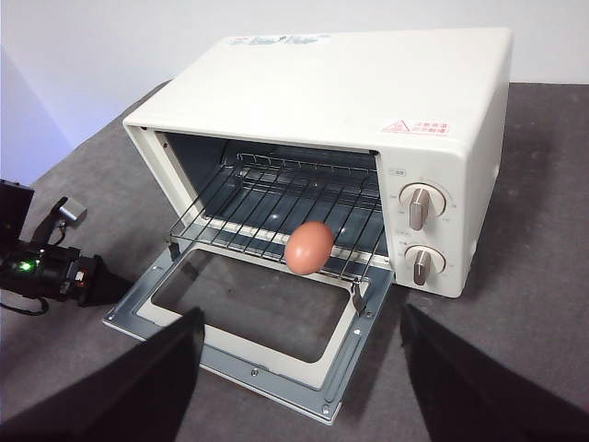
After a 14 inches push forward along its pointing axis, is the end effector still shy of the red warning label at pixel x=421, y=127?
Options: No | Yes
No
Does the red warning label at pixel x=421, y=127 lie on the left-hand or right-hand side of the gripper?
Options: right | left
right
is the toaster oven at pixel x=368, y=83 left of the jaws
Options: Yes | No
No
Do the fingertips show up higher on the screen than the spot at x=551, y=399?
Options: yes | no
yes
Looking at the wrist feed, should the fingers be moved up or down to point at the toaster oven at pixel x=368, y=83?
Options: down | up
up
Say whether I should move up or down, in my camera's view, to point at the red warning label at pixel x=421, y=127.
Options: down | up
up
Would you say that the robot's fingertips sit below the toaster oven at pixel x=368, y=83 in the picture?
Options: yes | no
yes
